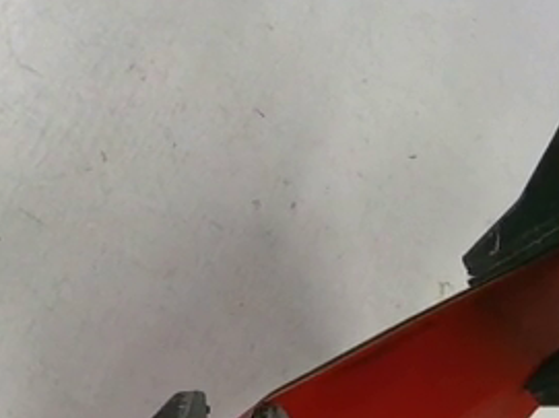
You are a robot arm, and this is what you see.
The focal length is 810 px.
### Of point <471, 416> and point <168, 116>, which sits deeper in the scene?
point <168, 116>

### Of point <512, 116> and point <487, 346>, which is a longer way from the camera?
point <512, 116>

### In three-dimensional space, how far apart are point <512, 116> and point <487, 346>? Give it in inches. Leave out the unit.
9.8

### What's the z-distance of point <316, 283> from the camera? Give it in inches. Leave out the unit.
13.3

